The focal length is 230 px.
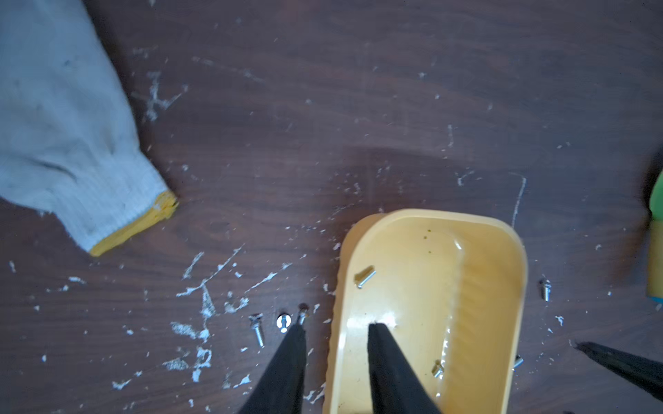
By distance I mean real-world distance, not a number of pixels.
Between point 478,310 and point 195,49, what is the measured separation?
34.3 cm

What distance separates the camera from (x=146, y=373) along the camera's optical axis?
19.8 centimetres

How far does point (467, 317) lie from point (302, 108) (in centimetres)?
26.3

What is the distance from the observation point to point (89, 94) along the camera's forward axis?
16.4 centimetres

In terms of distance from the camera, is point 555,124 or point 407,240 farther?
point 555,124

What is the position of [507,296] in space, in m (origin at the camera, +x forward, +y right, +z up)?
(0.213, 0.158, -0.079)

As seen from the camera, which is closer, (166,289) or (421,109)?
(166,289)

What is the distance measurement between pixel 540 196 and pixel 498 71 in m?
0.15

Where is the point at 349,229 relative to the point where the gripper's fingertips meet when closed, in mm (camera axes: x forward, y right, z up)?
(133, 16, 27)

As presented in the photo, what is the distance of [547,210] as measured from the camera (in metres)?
0.29

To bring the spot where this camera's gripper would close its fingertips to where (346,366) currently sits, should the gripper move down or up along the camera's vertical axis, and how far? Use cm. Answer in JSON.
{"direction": "down", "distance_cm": 10.5}

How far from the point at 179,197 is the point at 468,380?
327 millimetres

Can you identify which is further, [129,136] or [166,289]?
[166,289]

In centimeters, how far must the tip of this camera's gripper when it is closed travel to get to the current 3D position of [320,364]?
17.1

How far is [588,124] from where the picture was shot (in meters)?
0.29

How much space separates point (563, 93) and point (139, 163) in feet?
1.46

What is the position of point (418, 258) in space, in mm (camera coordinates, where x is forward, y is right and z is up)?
(248, 90, -54)

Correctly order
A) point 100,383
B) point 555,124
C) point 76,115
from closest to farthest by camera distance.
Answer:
point 76,115
point 100,383
point 555,124

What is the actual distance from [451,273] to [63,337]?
352 mm

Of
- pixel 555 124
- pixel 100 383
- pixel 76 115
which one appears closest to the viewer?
pixel 76 115

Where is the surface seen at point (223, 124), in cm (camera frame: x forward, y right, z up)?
(19.6, -9.3, 6.3)

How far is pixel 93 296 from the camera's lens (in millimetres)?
184

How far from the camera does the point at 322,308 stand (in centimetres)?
22.9

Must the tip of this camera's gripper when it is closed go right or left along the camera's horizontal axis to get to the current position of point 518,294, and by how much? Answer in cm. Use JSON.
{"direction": "right", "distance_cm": 16.1}

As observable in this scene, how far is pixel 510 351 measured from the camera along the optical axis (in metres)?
0.20

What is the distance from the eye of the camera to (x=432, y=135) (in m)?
0.24

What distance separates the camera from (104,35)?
172 mm
